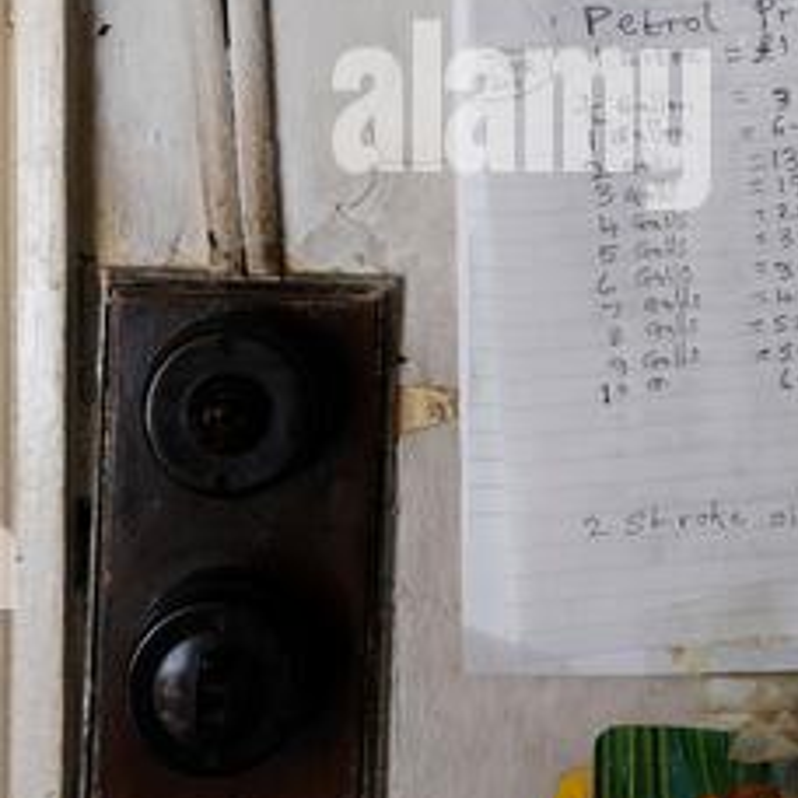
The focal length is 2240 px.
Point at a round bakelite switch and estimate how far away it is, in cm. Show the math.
Location: (218, 680)
Endpoints: (187, 771), (250, 589)
Size in pixels = √((250 − 187)² + (771 − 589)²) = 193 px
Real size ≈ 5.5 cm
Distance = focal length × real size / size in pixels = 2240 × 5.5 / 193 = 63.8 cm
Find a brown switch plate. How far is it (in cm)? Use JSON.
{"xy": [246, 547], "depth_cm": 65.7}
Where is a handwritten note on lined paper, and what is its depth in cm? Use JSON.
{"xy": [708, 334], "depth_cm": 65.8}
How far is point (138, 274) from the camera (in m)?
0.661
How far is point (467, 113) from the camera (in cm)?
66.0
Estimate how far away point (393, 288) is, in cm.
66.3
